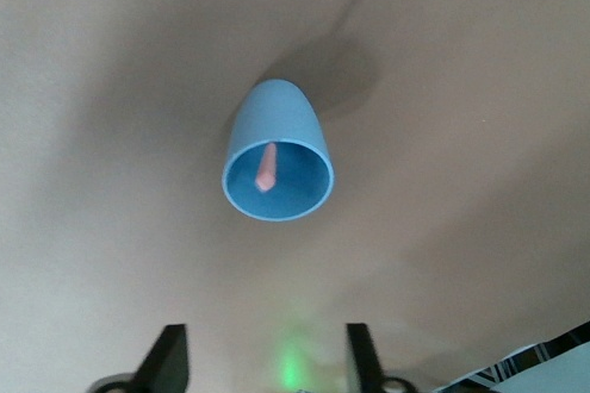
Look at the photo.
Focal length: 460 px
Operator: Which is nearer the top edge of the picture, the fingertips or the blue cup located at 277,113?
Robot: the blue cup located at 277,113
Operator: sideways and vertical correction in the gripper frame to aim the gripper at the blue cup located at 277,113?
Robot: left by 0.1 in, up by 3.3 in
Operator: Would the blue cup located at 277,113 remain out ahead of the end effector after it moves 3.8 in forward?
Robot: yes
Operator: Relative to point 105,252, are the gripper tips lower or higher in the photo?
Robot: lower
